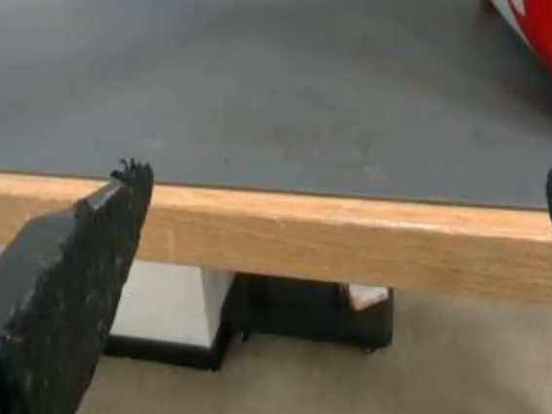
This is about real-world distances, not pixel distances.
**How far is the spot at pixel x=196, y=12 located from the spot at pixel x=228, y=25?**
2.3 inches

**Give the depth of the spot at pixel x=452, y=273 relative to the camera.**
7.7 inches

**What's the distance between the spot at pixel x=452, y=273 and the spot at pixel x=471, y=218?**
0.8 inches

